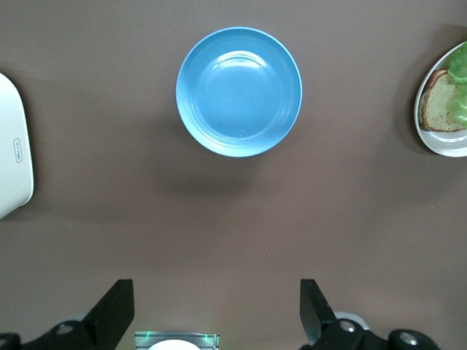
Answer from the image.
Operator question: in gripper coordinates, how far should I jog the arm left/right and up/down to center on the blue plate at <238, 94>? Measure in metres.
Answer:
0.015 to the right; 0.173 up
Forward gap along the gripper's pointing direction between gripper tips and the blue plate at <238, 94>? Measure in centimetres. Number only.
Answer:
31.5
